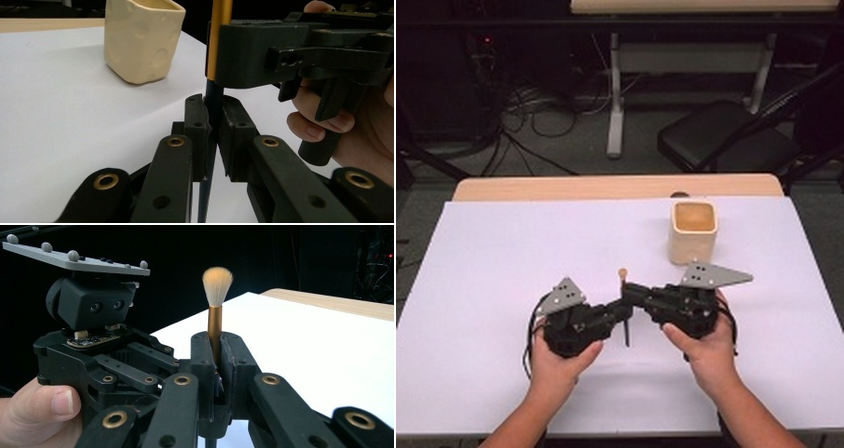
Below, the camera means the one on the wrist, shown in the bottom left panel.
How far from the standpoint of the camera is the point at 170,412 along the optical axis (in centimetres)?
5.6

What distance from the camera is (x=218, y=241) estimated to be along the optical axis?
1333mm

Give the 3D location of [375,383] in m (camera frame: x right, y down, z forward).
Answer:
(0.205, 0.055, 0.231)

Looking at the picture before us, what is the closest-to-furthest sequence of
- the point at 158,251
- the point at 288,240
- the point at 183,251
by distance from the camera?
the point at 158,251, the point at 183,251, the point at 288,240

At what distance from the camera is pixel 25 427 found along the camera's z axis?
0.15 meters

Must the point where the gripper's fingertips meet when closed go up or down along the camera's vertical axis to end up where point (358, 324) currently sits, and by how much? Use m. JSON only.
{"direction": "up", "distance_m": 0.027}

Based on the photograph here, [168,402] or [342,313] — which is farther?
[342,313]

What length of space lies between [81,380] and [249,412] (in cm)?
10.2

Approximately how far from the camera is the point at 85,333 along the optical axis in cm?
14.4

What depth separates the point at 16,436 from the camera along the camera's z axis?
15.5cm

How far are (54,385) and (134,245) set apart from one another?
105.4cm

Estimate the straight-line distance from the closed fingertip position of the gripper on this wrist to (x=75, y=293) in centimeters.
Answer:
9.1

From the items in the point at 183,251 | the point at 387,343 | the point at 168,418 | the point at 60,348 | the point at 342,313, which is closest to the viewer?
the point at 168,418

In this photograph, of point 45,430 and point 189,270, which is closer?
point 45,430

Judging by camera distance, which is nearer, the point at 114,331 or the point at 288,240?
the point at 114,331

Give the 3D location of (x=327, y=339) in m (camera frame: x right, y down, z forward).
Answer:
(0.210, 0.006, 0.322)

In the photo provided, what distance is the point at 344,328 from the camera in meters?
0.34

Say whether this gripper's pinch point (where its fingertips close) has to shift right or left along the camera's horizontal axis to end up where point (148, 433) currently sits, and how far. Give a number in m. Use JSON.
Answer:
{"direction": "left", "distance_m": 0.020}

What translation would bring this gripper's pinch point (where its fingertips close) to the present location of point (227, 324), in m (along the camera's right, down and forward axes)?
(0.064, -0.034, 0.354)

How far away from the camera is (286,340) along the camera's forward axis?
1.150 ft

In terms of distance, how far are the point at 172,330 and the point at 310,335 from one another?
0.30m

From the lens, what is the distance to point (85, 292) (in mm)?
125

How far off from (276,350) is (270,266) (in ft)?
4.13

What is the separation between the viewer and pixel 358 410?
0.06 metres

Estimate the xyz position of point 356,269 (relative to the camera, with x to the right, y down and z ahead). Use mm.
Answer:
(1018, -427, 1277)

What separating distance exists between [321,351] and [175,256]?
3.473 feet

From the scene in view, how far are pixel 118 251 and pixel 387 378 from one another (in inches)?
42.81
